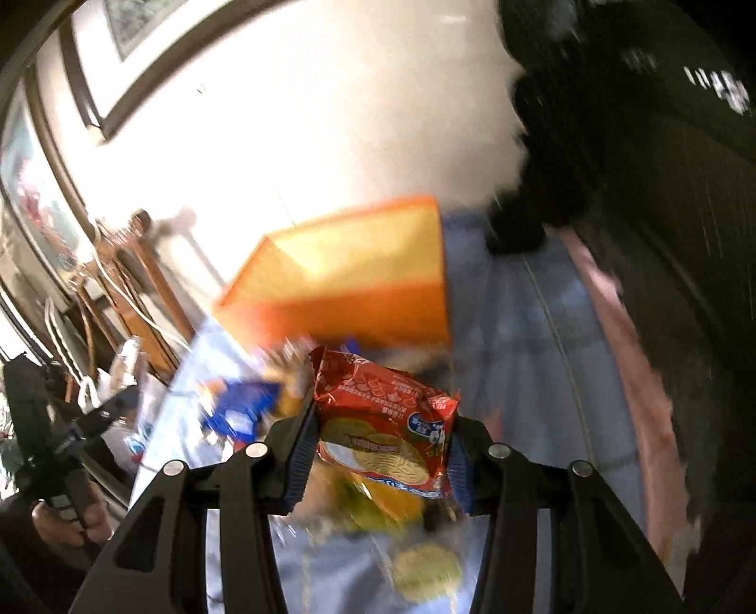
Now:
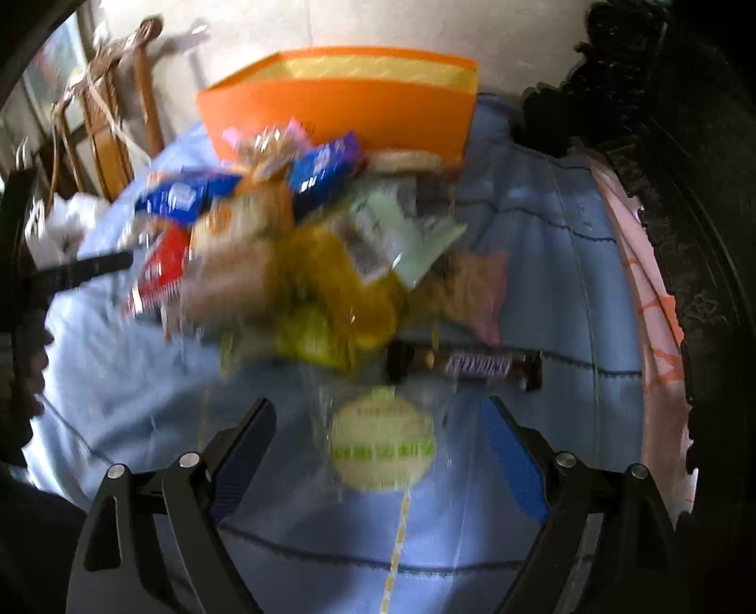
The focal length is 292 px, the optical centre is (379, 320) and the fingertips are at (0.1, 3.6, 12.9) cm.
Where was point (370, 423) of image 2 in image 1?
[416, 567]
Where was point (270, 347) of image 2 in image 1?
[342, 527]
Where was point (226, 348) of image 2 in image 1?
[311, 532]
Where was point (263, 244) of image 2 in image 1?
[318, 467]
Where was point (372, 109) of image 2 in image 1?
[367, 309]
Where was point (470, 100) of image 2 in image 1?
[442, 284]
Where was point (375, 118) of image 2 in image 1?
[371, 315]
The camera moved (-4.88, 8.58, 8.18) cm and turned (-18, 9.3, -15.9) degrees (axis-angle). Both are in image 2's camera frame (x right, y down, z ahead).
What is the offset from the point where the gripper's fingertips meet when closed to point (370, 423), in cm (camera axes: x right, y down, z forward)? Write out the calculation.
In image 1: (416, 567)
Lens distortion: too large to triangulate
Depth ≈ 18.5 cm
Right of the camera ≈ -0.6 cm
Down from the camera ≈ 6.8 cm
From the fingertips = (right, down, depth) - fingertips = (-0.6, 6.8, 18.5) - (0.1, 3.6, 12.9) = (-0.7, 3.2, 5.6) cm
Would the fingertips close on that exact spot? no
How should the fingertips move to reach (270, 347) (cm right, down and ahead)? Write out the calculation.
In image 1: (342, 527)
Lens distortion: too large to triangulate
Depth ≈ 18.7 cm
Right of the camera ≈ -7.3 cm
Down from the camera ≈ 1.8 cm
From the fingertips = (right, down, depth) - fingertips = (-7.3, 1.8, 18.7) - (0.1, 3.6, 12.9) = (-7.4, -1.8, 5.8) cm
Would the fingertips close on that exact spot? no
